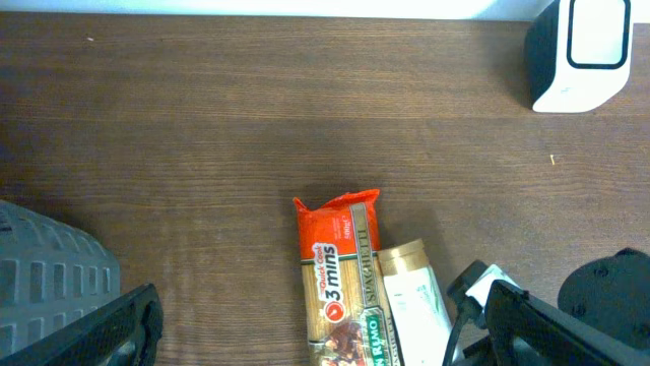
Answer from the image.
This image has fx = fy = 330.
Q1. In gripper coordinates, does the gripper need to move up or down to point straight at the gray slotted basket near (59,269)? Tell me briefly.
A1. Move the gripper down.

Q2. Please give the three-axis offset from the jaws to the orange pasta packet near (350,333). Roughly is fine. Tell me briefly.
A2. Go 23 mm right, 192 mm down and 146 mm forward.

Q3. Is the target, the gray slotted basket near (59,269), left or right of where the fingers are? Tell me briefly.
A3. I'd say left.

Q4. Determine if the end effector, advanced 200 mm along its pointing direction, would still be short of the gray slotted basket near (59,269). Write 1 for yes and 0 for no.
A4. 0

